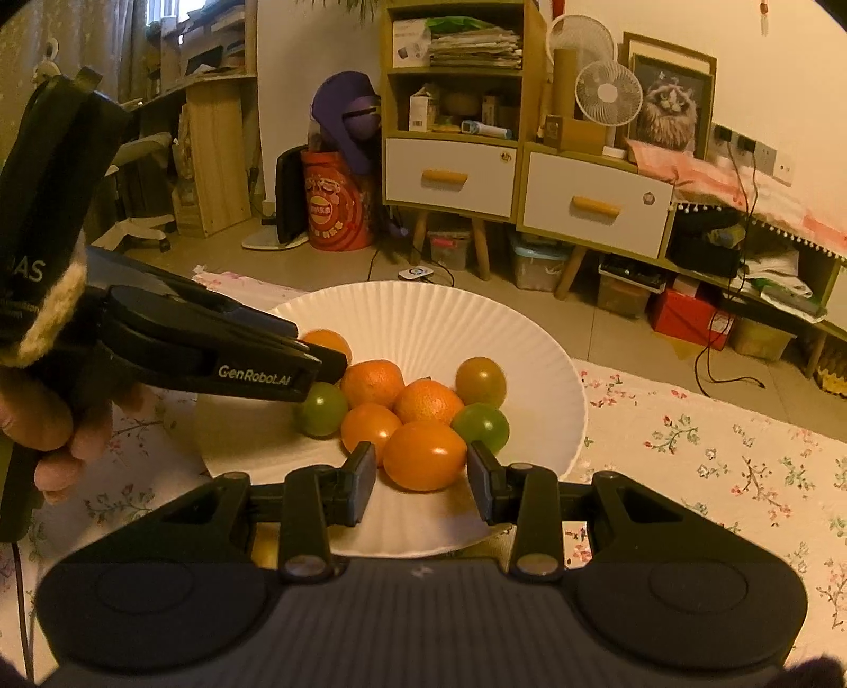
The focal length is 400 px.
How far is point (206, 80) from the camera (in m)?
1.064
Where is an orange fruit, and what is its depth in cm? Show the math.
Location: (424, 454)
Edge pixels: (424, 421), (424, 491)
Size in the image = 491 - 421 = 70 px
True size ≈ 3.2 cm
Distance from the camera = focal length * true size / size in the image = 400 * 3.2 / 70 = 18.3 cm
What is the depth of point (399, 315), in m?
0.281
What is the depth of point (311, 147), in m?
1.150
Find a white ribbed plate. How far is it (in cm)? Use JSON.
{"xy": [424, 328], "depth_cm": 27.7}
